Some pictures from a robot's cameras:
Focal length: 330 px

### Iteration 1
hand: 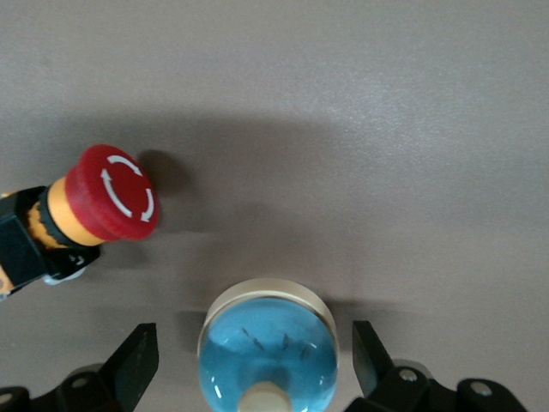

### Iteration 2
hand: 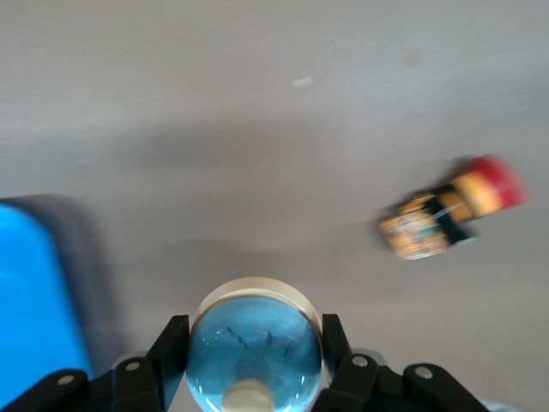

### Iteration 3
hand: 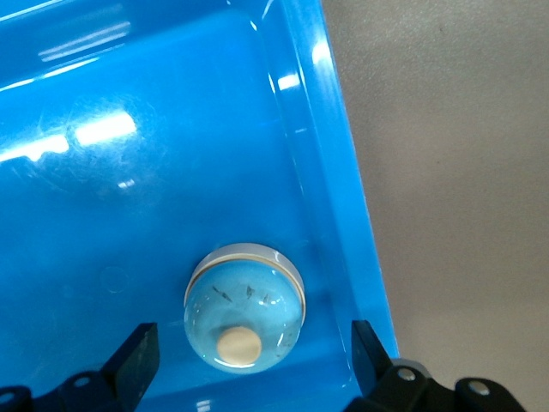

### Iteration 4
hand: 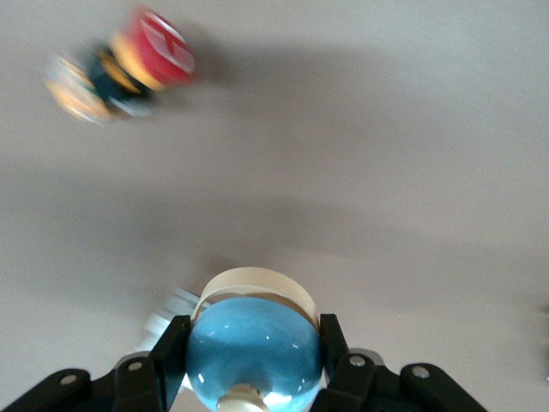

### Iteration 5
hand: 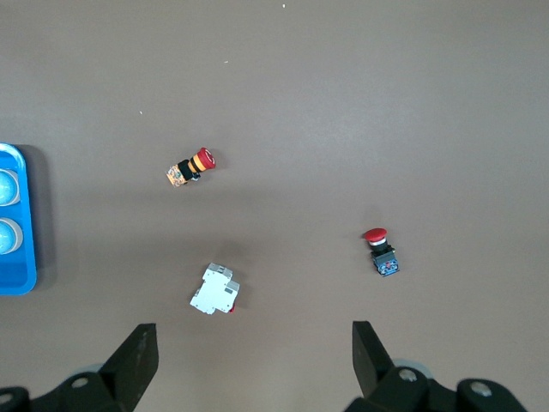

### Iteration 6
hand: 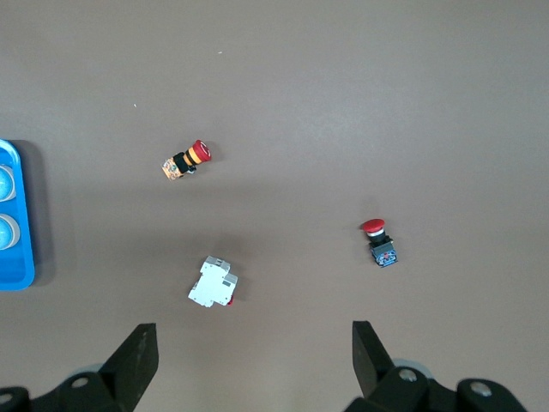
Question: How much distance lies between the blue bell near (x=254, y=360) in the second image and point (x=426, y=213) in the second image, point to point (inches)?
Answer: 5.4

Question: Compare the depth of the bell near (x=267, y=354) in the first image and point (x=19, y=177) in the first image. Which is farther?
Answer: point (x=19, y=177) in the first image

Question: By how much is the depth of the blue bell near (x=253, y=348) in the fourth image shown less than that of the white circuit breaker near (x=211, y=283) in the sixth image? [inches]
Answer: 17.6

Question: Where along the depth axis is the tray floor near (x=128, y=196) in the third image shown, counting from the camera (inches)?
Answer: 6.6

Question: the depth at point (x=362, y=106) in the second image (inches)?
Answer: 8.5

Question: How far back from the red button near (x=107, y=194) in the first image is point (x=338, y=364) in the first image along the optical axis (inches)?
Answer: 1.8

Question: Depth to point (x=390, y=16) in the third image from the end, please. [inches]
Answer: 6.8

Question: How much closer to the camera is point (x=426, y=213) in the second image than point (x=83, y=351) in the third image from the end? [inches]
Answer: 5.4

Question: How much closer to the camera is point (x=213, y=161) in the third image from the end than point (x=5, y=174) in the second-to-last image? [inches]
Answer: 12.6

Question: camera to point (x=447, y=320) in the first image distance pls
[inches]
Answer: 6.1

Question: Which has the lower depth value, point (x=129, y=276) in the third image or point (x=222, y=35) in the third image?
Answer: point (x=222, y=35) in the third image

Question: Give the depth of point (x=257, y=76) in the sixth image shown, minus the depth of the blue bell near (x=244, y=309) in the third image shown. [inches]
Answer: 15.6

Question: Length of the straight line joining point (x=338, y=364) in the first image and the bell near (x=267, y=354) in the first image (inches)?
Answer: 2.2

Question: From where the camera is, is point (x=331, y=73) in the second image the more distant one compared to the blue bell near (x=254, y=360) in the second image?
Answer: yep

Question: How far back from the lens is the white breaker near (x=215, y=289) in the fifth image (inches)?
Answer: 22.3

